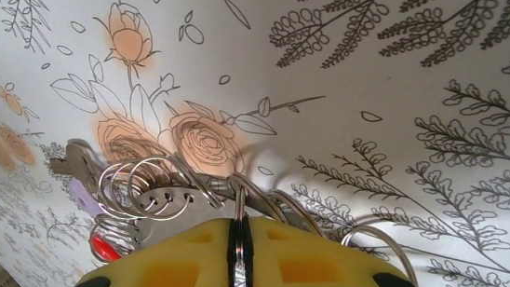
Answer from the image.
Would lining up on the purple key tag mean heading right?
No

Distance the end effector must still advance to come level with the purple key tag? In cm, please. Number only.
7.5

